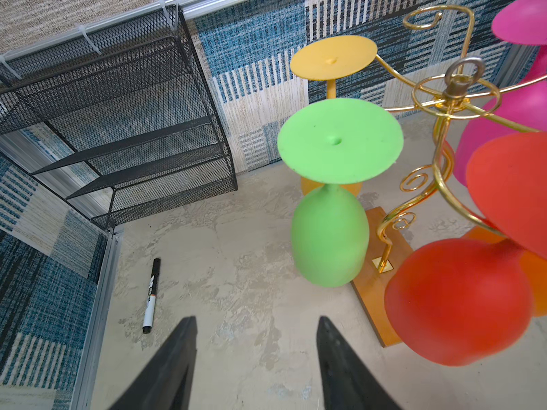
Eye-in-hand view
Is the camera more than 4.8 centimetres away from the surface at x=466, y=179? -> Yes.
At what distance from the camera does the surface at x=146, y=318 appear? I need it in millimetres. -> 432
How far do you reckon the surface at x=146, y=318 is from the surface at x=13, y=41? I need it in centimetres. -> 50.9
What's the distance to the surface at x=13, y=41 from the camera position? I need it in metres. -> 0.338
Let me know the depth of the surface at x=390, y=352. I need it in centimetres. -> 36.9
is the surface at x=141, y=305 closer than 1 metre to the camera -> Yes.
